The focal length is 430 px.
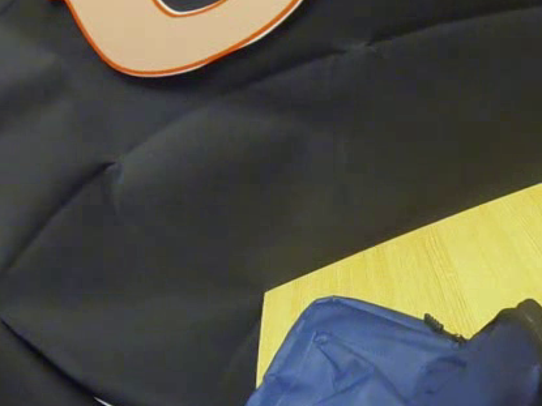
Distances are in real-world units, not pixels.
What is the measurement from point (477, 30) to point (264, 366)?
1.826ft

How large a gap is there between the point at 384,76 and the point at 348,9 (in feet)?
0.337

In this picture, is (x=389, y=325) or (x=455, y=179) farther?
(x=455, y=179)

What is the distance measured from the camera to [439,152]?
1.681ft

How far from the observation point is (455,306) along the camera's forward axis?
1.445 feet

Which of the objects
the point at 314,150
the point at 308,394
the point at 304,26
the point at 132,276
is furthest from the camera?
the point at 132,276

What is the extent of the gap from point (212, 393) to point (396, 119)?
1.982ft

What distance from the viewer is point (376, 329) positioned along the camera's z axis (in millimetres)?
362

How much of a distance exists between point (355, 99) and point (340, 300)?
260 millimetres

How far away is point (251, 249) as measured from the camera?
0.628m

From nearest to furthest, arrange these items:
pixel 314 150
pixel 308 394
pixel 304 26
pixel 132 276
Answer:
1. pixel 308 394
2. pixel 304 26
3. pixel 314 150
4. pixel 132 276

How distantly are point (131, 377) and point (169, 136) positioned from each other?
1.455ft

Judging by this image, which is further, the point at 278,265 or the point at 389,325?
the point at 278,265

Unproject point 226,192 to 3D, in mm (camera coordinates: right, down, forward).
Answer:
(-61, -17, 569)

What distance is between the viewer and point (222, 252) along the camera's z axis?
0.629 m

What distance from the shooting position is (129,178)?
21.83 inches

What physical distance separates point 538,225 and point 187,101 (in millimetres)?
490

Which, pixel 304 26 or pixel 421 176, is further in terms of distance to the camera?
pixel 421 176

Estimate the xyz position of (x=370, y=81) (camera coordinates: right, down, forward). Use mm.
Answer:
(100, -160, 461)

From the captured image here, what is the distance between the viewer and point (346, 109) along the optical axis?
1.596 feet

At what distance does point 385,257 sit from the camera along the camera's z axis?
0.587m

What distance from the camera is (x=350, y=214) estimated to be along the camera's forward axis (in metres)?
0.585

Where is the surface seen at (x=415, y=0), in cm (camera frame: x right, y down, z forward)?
(12.0, -25.4, 39.0)
